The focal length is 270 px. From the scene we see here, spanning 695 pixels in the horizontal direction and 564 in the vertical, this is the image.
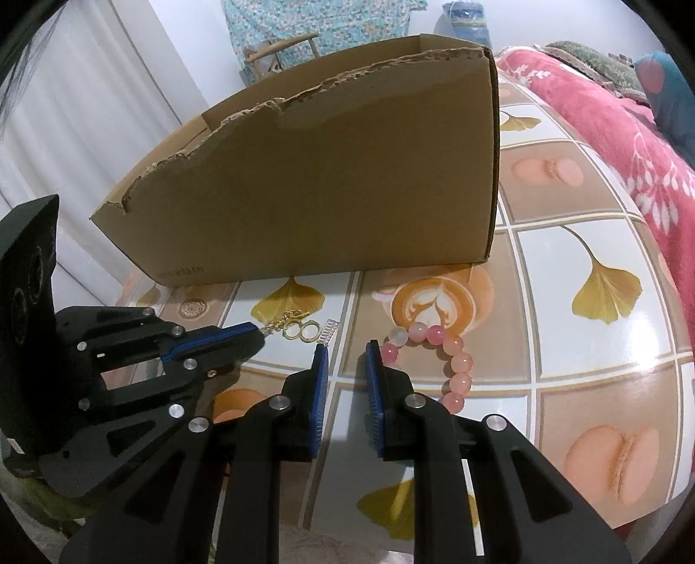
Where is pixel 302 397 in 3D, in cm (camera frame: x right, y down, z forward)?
(-1.4, 3.7, 8.3)

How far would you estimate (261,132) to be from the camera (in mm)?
90

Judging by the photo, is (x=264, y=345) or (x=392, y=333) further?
(x=264, y=345)

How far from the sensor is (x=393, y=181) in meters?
0.106

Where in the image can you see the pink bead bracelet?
[436,333]

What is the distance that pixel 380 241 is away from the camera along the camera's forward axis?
0.455ft

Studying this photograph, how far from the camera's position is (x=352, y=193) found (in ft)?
0.375

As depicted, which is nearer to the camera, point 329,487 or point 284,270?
point 329,487

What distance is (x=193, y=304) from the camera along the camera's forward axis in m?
0.201

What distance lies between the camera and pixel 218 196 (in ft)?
0.401

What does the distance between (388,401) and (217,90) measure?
1864 mm

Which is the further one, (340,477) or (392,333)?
(392,333)

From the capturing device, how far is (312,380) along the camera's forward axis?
0.092 m

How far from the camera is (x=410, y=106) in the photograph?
76 mm

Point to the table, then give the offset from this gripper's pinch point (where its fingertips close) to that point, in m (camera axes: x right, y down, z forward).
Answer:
(564, 260), offset (0.123, -0.052, -0.017)

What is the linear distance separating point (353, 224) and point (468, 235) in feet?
0.193

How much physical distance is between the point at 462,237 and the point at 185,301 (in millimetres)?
221

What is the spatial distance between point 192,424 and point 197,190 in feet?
0.368

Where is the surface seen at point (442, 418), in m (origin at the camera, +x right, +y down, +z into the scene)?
(0.029, 0.039, 0.068)
